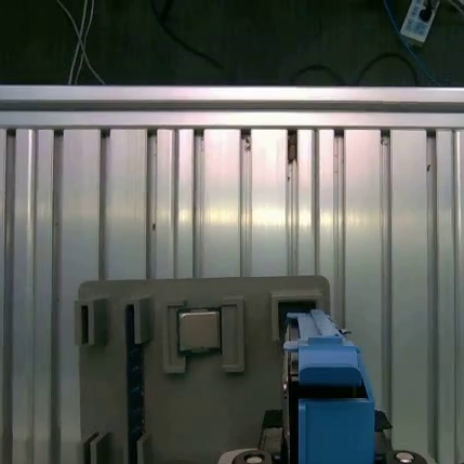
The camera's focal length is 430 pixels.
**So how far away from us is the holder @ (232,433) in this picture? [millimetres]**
About 352 millimetres

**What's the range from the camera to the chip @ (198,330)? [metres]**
About 0.344 metres

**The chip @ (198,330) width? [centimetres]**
About 3.2 centimetres

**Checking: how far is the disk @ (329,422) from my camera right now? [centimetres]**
About 11.8 centimetres

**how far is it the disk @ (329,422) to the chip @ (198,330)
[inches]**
About 9.6 inches

